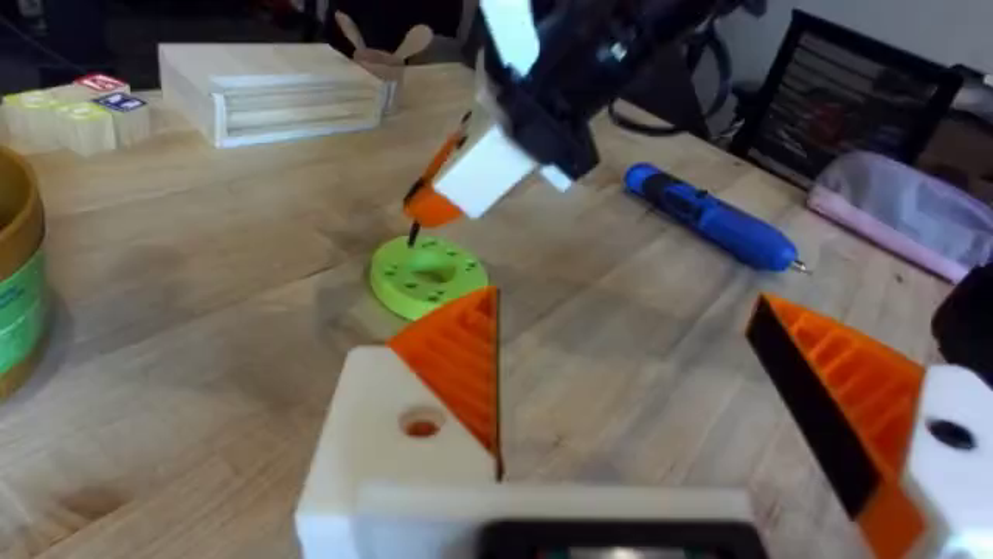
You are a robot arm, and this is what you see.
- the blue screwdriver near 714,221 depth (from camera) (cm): 62.5
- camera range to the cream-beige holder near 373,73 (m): 0.646
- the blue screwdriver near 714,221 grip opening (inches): 1.8
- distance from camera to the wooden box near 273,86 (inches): 22.0
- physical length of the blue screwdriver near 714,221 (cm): 23.3
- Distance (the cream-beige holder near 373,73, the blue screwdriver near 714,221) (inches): 16.5
